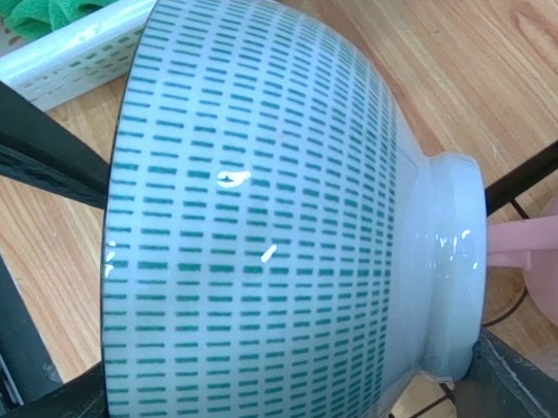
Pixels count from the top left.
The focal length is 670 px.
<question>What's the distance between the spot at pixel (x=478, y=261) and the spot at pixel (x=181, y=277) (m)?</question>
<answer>0.054</answer>
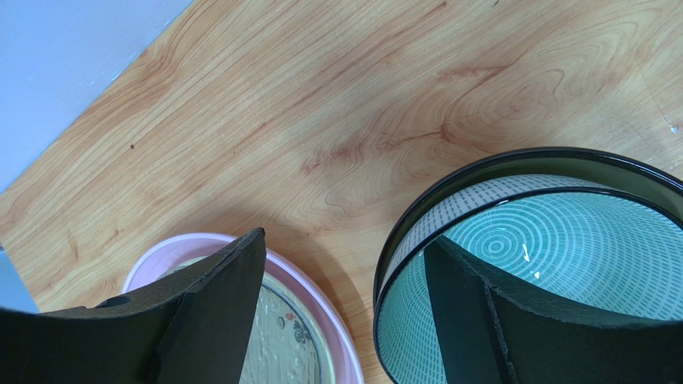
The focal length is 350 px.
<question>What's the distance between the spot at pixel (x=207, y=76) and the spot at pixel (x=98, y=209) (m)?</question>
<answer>0.159</answer>
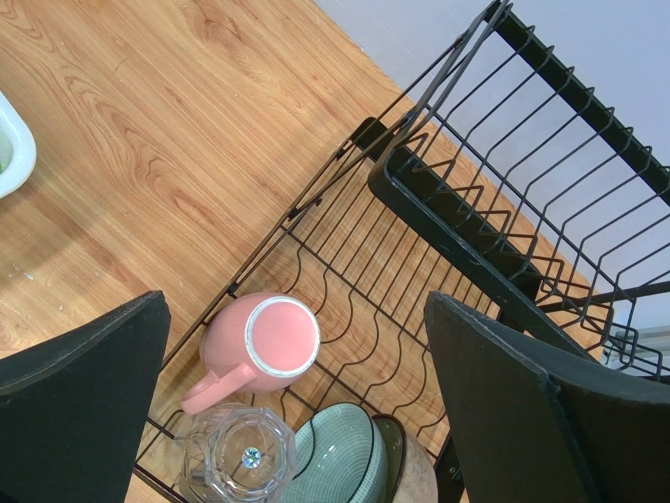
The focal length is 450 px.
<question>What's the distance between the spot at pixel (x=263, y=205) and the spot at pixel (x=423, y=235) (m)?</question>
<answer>0.261</answer>
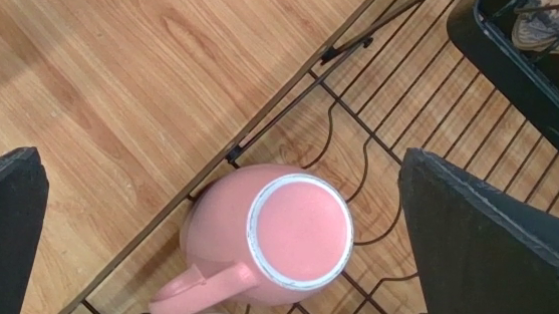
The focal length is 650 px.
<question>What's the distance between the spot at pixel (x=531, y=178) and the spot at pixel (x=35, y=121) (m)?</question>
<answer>0.385</answer>
